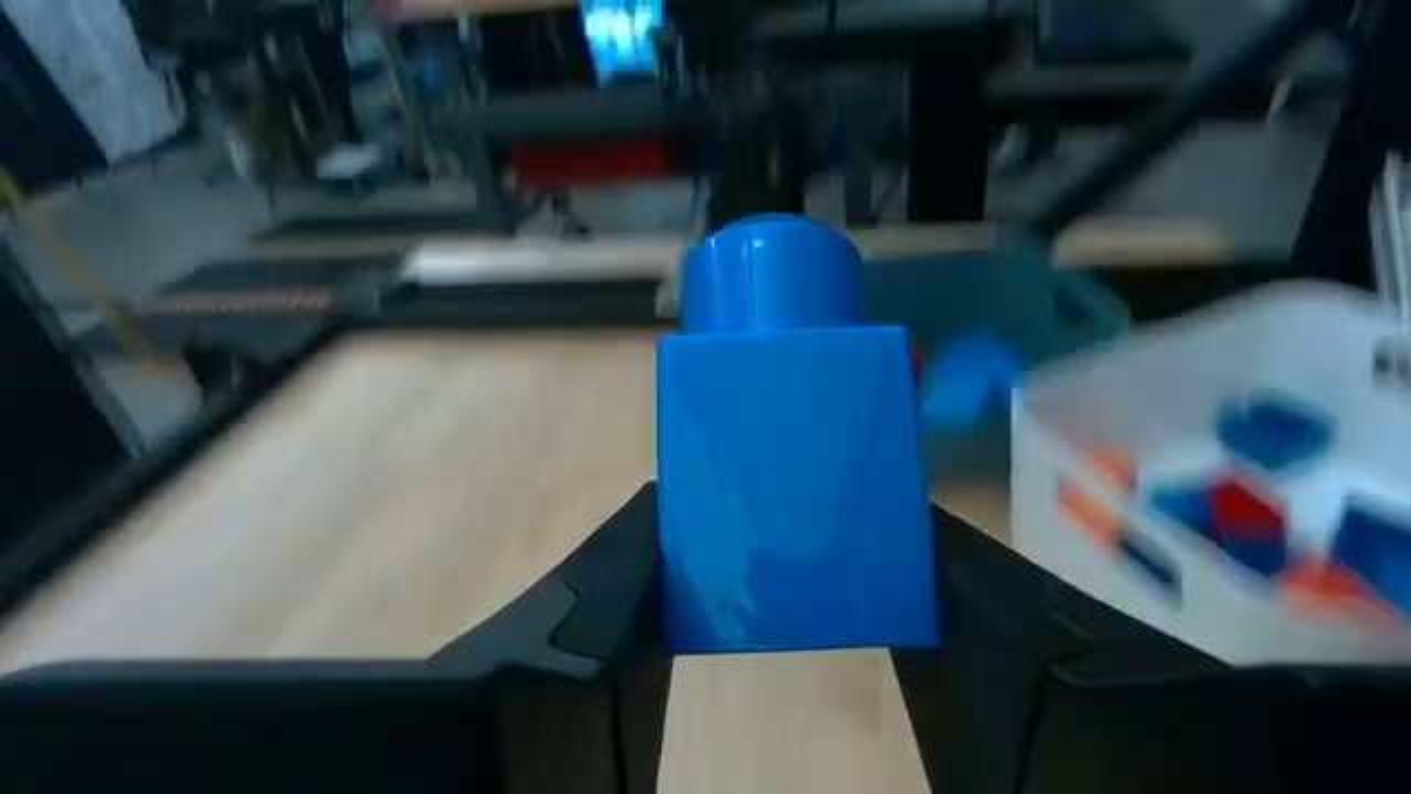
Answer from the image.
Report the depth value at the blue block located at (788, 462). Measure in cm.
around 8.5 cm
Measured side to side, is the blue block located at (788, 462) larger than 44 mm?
nope
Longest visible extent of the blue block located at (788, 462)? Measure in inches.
around 2.2 in
